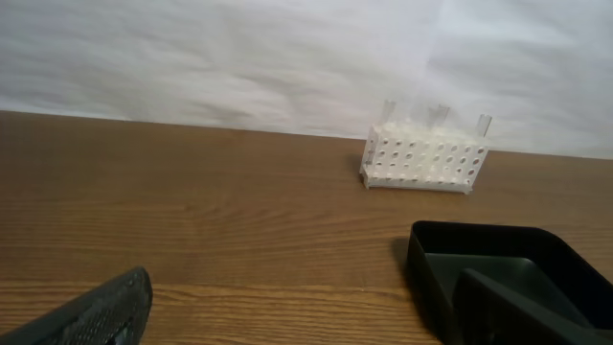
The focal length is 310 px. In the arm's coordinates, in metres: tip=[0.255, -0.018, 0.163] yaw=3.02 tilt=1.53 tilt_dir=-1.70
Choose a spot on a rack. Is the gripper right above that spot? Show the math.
Rack: pixel (420, 157)
Spot straight below the gripper: below the picture
Offset right in the picture ≈ 0.188 m
Offset up in the picture ≈ 0.365 m
Picture right, in the arm's axes = (cos(yaw), sin(yaw)) = (cos(3.02), sin(3.02)) = (-0.993, 0.121)
Picture up, in the arm's axes = (-sin(yaw), cos(yaw)) = (-0.121, -0.993)
Move = offset right * picture right + offset up * picture up = 0.188 * (-0.993, 0.121) + 0.365 * (-0.121, -0.993) = (-0.231, -0.340) m
Target = tip + move = (0.255, -0.018) + (-0.231, -0.340) = (0.024, -0.358) m
Distance to move = sqrt((-0.231)^2 + (-0.340)^2) = 0.411 m
Lined up (within 0.02 m)? 0.411 >= 0.02, so no
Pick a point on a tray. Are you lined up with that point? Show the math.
Tray: pixel (498, 261)
Spot straight below the gripper: below the picture
Offset right in the picture ≈ 0.256 m
Offset up in the picture ≈ 0.215 m
Picture right, in the arm's axes = (cos(yaw), sin(yaw)) = (cos(3.02), sin(3.02)) = (-0.993, 0.121)
Picture up, in the arm's axes = (-sin(yaw), cos(yaw)) = (-0.121, -0.993)
Move = offset right * picture right + offset up * picture up = 0.256 * (-0.993, 0.121) + 0.215 * (-0.121, -0.993) = (-0.280, -0.183) m
Target = tip + move = (0.255, -0.018) + (-0.280, -0.183) = (-0.025, -0.201) m
Distance to move = sqrt((-0.280)^2 + (-0.183)^2) = 0.334 m
Lined up (within 0.02 m)? 0.334 >= 0.02, so no
